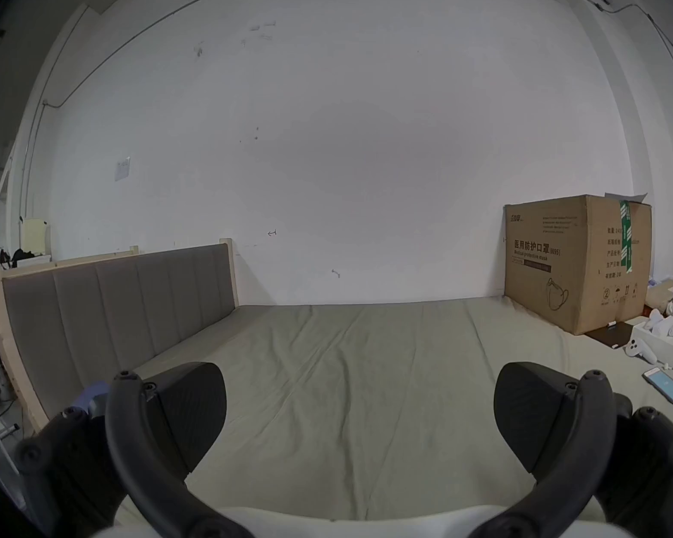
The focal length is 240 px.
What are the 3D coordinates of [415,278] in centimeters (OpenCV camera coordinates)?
(40.6, 5.4, 121.5)

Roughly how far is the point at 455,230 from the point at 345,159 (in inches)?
26.59

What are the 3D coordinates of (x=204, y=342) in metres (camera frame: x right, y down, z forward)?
(-0.515, 0.290, 0.847)

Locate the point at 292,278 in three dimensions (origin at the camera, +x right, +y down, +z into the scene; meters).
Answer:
(-0.236, 0.052, 1.305)

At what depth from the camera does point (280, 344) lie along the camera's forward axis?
83.9 centimetres

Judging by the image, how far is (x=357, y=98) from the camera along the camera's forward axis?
1.10 metres

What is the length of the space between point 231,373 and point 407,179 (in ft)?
3.69

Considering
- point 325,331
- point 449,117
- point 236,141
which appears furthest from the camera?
point 236,141

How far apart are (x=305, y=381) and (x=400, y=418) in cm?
27.0

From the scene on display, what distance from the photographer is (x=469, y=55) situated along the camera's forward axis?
0.93 metres

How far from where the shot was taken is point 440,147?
1079mm

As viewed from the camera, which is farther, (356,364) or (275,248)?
(275,248)

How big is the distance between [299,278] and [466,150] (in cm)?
113.0

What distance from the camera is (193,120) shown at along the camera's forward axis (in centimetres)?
123.2

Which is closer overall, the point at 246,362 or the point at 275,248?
the point at 246,362

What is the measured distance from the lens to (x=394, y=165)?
3.726 ft

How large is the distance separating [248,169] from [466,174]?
3.879 ft

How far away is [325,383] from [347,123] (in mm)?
1190

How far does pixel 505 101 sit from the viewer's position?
949 mm

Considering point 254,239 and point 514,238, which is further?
point 254,239

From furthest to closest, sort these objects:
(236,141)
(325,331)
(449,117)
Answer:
(236,141) → (449,117) → (325,331)

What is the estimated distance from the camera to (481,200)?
109.5 cm

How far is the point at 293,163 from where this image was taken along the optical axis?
1.21 meters
